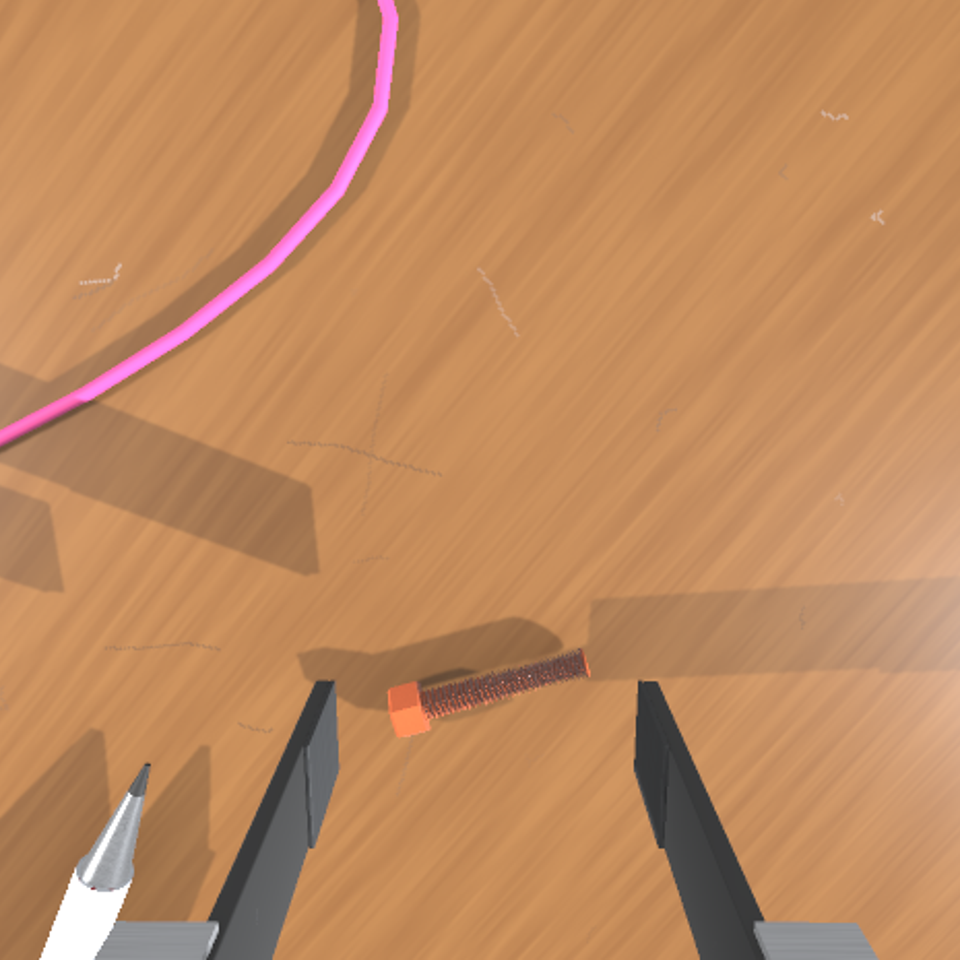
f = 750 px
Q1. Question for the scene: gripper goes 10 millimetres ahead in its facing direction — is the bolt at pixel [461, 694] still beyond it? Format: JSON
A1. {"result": true}

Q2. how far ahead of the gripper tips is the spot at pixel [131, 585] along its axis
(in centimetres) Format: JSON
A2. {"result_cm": 3.2}

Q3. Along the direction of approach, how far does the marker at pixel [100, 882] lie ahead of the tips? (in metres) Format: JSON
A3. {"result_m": 0.016}

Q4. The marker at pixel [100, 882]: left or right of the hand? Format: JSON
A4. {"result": "left"}

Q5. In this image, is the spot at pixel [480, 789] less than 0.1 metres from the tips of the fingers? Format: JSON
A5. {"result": true}

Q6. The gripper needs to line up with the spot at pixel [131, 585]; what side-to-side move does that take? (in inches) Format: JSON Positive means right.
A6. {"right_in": -3.6}

